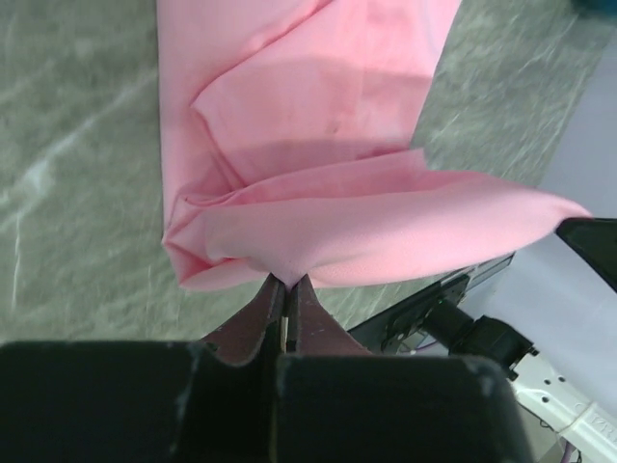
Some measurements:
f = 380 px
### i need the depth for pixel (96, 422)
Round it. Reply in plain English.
The camera sees pixel (96, 422) at a depth of 3 cm.

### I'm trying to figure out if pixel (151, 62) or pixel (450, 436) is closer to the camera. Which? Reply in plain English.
Between pixel (151, 62) and pixel (450, 436), the lens is nearest to pixel (450, 436).

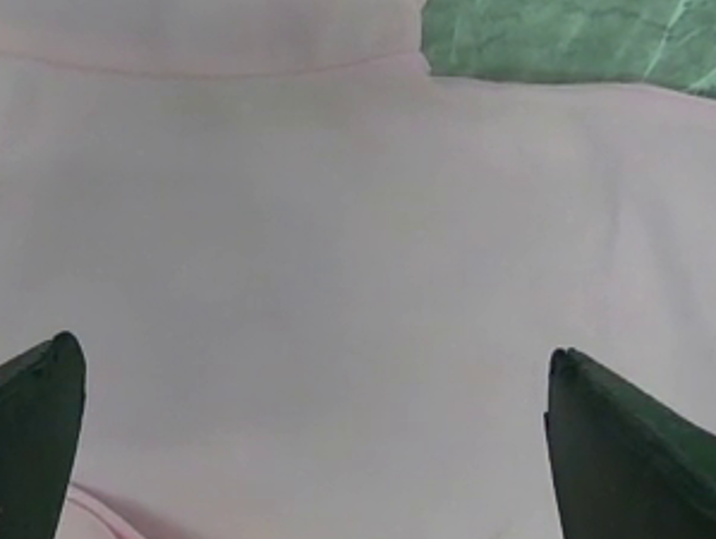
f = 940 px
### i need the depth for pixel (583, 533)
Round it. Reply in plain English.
The camera sees pixel (583, 533) at a depth of 13 cm.

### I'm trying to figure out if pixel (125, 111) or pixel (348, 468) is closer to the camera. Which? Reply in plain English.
Between pixel (125, 111) and pixel (348, 468), the lens is nearest to pixel (125, 111).

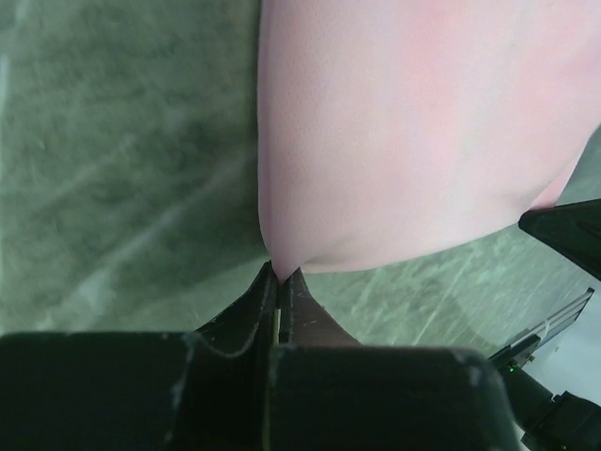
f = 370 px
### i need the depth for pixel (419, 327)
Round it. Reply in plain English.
The camera sees pixel (419, 327) at a depth of 30 cm.

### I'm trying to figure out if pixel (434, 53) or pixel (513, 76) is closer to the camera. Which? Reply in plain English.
Between pixel (434, 53) and pixel (513, 76), the lens is nearest to pixel (434, 53).

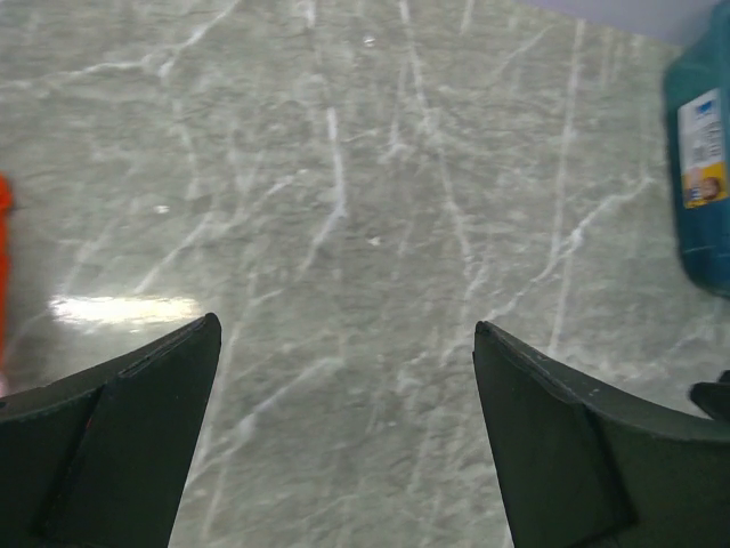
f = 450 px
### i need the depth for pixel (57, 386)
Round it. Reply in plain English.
The camera sees pixel (57, 386) at a depth of 9 cm.

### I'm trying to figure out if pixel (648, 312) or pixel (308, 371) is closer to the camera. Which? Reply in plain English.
Between pixel (648, 312) and pixel (308, 371), the lens is nearest to pixel (308, 371).

